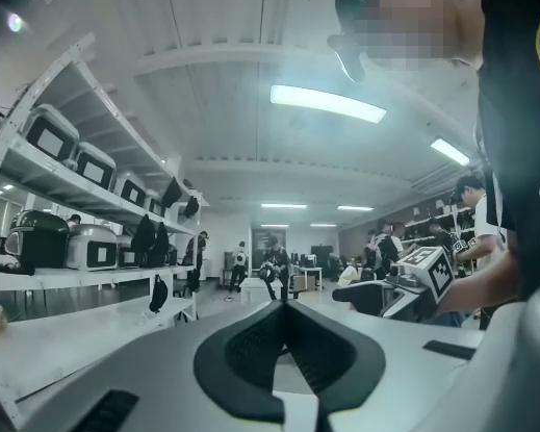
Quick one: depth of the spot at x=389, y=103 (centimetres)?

137.2 cm

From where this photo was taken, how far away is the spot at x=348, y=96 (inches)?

56.1 in

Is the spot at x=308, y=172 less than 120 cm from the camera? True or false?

false

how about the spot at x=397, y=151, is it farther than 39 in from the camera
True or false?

true

